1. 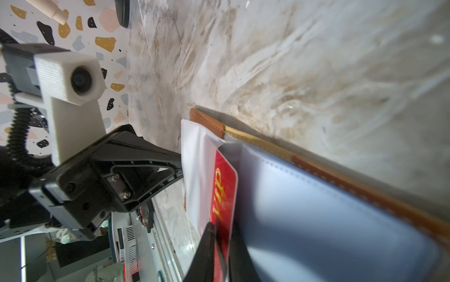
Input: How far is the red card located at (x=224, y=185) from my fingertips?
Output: 1.2 in
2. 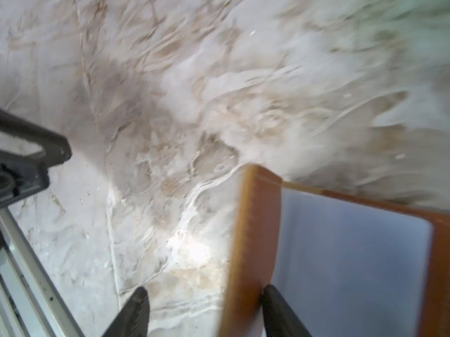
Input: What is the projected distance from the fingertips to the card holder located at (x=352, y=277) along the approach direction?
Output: 0.7 in
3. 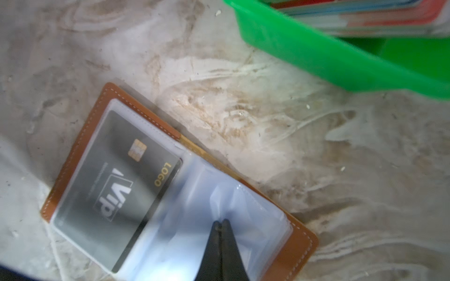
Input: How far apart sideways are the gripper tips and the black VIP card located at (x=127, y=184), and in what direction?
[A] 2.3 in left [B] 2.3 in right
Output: [A] 2.3 in left
